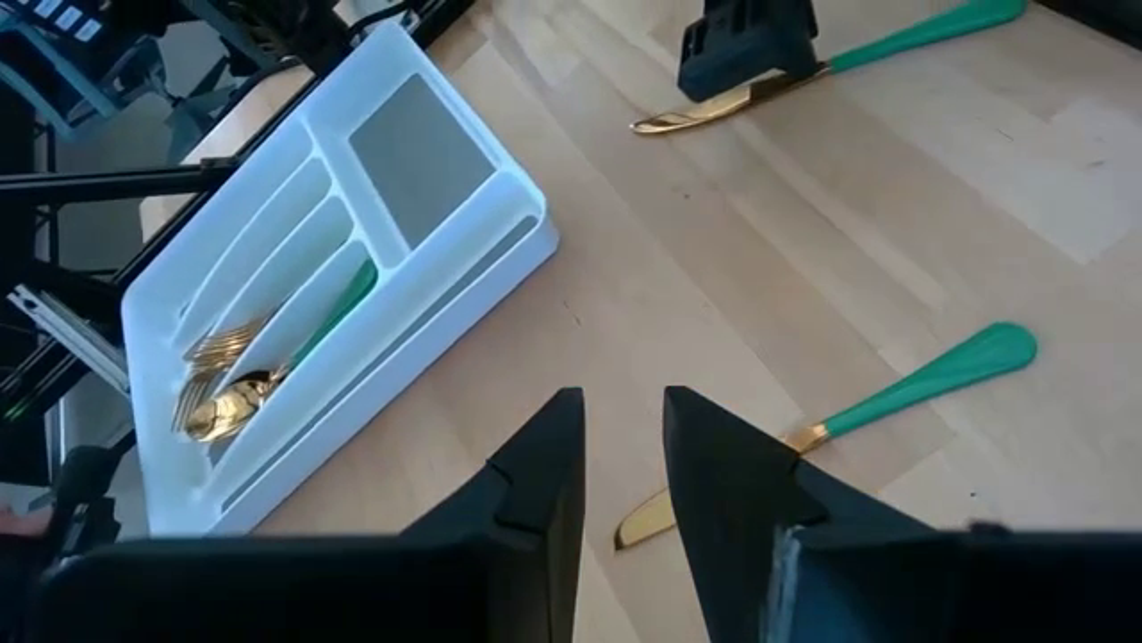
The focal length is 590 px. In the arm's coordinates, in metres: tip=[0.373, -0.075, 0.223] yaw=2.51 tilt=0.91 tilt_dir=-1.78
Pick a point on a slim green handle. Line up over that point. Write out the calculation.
Slim green handle: at (363, 283)
Spot straight below the gripper: (805, 528)
Error right in the picture ~ -0.283 m
Error up in the picture ~ 0.188 m
Picture right, in the arm's axes = (cos(yaw), sin(yaw)) = (cos(2.51), sin(2.51)) = (-0.807, 0.590)
Picture up, in the arm's axes = (-sin(yaw), cos(yaw)) = (-0.590, -0.807)
Move = error right * picture right + error up * picture up = -0.283 * (-0.807, 0.590) + 0.188 * (-0.590, -0.807) = (0.117, -0.319) m
New position = tip + move = (0.373, -0.075) + (0.117, -0.319) = (0.490, -0.394) m
Distance to move = sqrt(0.117**2 + (-0.319)**2) = 0.340 m
Lined up before moving (within 0.02 m)? 0.340 >= 0.02, so no
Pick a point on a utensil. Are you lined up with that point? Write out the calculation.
Utensil: at (930, 27)
Spot straight below the gripper: (805, 528)
Error right in the picture ~ 0.119 m
Error up in the picture ~ 0.271 m
Picture right, in the arm's axes = (cos(yaw), sin(yaw)) = (cos(2.51), sin(2.51)) = (-0.807, 0.590)
Picture up, in the arm's axes = (-sin(yaw), cos(yaw)) = (-0.590, -0.807)
Move = error right * picture right + error up * picture up = 0.119 * (-0.807, 0.590) + 0.271 * (-0.590, -0.807) = (-0.256, -0.148) m
New position = tip + move = (0.373, -0.075) + (-0.256, -0.148) = (0.117, -0.223) m
Distance to move = sqrt((-0.256)**2 + (-0.148)**2) = 0.296 m
Lined up (within 0.02 m)? 0.296 >= 0.02, so no
